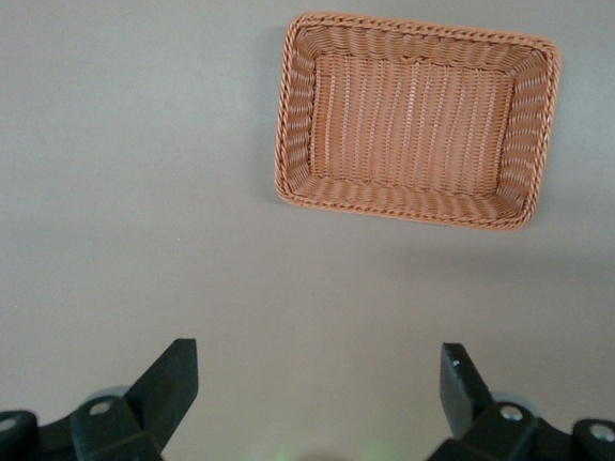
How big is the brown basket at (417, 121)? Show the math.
Physical span ~ 34.3 cm
Opposite edges: (279, 105), (549, 136)
Span in the image = sqrt((549 - 279)**2 + (136 - 105)**2) = 272 px
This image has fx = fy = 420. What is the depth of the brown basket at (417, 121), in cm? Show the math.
Distance = focal length * physical span / span in the image = 420 * 34.3 / 272 = 53.0 cm
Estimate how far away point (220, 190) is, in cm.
61.3
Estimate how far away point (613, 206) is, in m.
0.590
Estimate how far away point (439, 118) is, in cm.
57.8
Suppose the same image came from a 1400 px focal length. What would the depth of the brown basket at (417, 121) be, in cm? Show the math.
Distance = focal length * physical span / span in the image = 1400 * 34.3 / 272 = 176.5 cm
